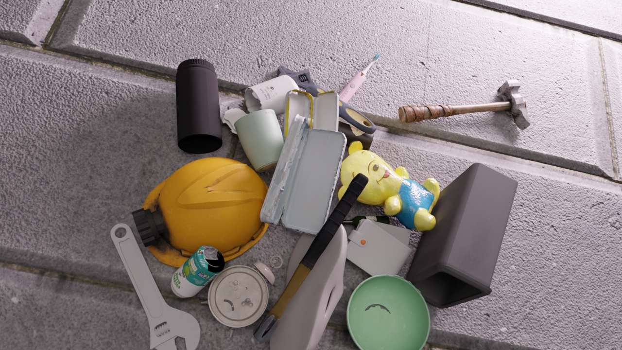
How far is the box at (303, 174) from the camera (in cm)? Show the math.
Opposite edges: (324, 129), (289, 229)
True size across the line of sight ≈ 19.6 cm
Size in the image = √((324 − 289)² + (229 − 129)²) = 106 px
Focal length ≈ 450 px
Depth = focal length × true size ÷ size in the image = 450 × 19.6 ÷ 106 = 83.2 cm
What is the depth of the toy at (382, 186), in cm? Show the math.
Opposite edges: (341, 166), (434, 206)
True size across the line of sight ≈ 20.6 cm
Size in the image = √((434 − 341)² + (206 − 166)²) = 101 px
Depth = focal length × true size ÷ size in the image = 450 × 20.6 ÷ 101 = 91.8 cm
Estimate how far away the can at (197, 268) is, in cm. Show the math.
Opposite edges: (174, 294), (219, 251)
True size across the line of sight ≈ 10.7 cm
Size in the image = √((219 − 174)² + (294 − 251)²) = 62 px
Depth = focal length × true size ÷ size in the image = 450 × 10.7 ÷ 62 = 77.7 cm
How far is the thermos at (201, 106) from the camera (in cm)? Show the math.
Opposite edges: (195, 58), (200, 153)
True size across the line of sight ≈ 19.4 cm
Size in the image = √((200 − 195)² + (153 − 58)²) = 95 px
Depth = focal length × true size ÷ size in the image = 450 × 19.4 ÷ 95 = 91.9 cm
